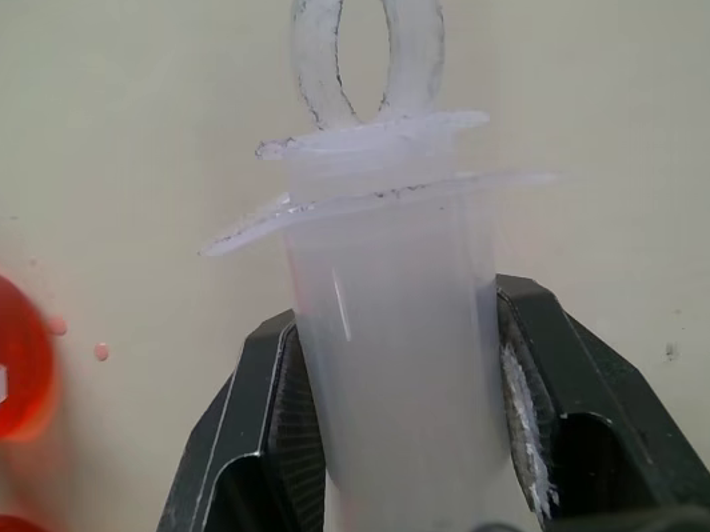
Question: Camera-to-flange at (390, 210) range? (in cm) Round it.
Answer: The camera is 7 cm from the flange at (390, 210).

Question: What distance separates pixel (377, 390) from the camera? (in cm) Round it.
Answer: 8 cm or so.

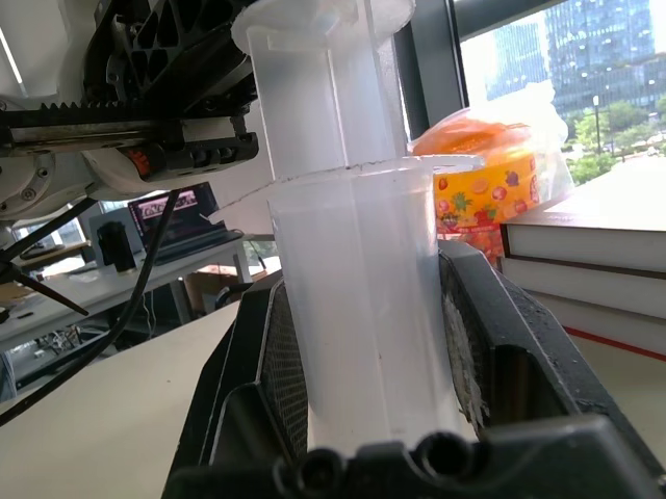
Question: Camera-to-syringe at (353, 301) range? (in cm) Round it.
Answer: The camera is 8 cm from the syringe at (353, 301).

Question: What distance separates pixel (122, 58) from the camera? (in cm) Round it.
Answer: 12 cm or so.

